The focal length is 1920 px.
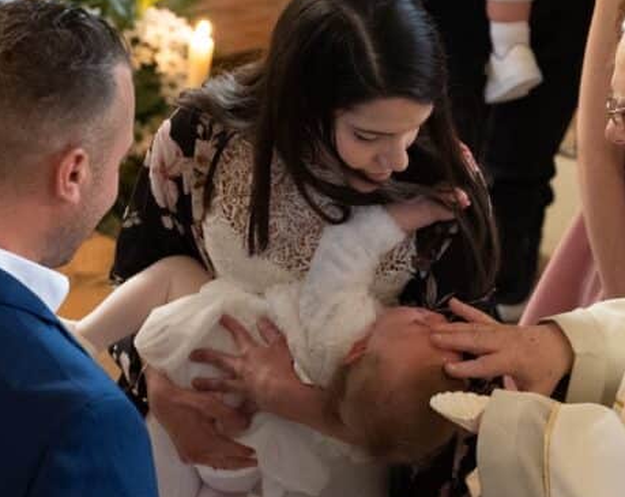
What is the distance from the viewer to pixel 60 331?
209 cm

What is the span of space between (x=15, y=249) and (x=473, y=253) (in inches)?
40.6

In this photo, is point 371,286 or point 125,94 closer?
point 125,94

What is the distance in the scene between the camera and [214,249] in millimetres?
2993

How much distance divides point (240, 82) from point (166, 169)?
182 millimetres

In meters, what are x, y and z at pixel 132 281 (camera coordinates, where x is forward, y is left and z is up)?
(3.09, 0.29, -0.05)

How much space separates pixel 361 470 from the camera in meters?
3.02

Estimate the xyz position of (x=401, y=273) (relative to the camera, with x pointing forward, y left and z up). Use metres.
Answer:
(2.92, -0.13, -0.04)

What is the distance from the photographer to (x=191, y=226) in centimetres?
308

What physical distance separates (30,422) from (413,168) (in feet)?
3.62

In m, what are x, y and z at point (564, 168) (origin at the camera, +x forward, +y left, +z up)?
(5.96, -0.78, 0.25)

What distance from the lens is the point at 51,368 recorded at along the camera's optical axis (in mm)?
2017

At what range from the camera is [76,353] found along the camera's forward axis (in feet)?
6.78

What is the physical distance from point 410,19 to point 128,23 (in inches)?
107

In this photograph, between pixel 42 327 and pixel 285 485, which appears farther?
pixel 285 485

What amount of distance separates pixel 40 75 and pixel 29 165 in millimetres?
97

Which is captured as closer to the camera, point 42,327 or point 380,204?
point 42,327

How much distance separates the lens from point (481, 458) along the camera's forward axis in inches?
99.3

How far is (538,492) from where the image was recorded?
2496mm

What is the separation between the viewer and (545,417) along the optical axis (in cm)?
254

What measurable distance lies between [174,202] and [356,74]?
471mm
